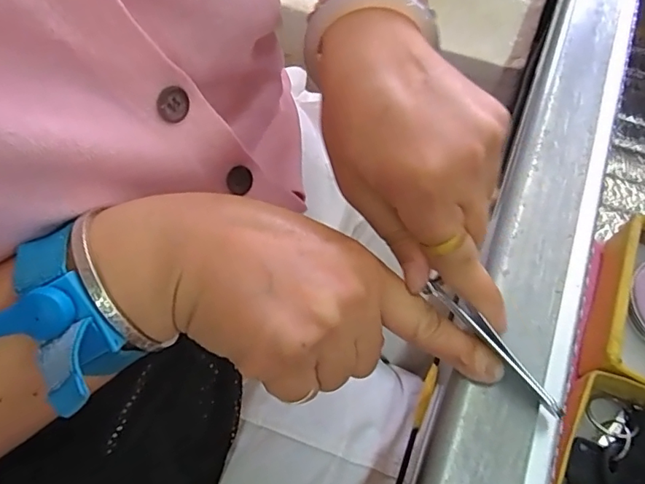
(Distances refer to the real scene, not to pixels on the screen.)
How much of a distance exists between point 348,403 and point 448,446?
0.170 m

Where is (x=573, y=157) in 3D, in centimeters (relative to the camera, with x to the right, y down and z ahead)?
(13.9, -4.7, 27.1)

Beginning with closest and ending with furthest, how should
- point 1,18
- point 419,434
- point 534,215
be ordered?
point 1,18 → point 534,215 → point 419,434

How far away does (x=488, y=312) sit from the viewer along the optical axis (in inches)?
8.20

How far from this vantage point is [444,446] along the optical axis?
0.203m

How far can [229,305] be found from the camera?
174mm

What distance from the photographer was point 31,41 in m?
0.170

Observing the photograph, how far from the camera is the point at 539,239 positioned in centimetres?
24.6

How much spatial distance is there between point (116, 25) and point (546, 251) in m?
0.206

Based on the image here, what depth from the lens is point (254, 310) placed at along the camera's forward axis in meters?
0.174

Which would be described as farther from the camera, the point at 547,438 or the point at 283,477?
the point at 283,477

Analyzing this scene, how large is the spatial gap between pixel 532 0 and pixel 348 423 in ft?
2.099

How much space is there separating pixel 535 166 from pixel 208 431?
0.797 ft

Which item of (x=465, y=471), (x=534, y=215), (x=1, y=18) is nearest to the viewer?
(x=1, y=18)

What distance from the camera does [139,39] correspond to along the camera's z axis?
0.192 meters

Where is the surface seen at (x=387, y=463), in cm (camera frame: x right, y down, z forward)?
(4.5, 15.1, 34.5)

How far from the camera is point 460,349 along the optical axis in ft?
0.681

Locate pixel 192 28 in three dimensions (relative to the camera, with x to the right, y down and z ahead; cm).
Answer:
(-5.1, -8.4, 20.5)

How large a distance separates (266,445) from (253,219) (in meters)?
0.203

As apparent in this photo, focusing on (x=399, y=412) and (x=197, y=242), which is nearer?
(x=197, y=242)

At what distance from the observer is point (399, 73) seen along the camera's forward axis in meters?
0.205

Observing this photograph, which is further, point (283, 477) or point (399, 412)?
point (399, 412)

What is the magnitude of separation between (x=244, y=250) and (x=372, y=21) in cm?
11.4
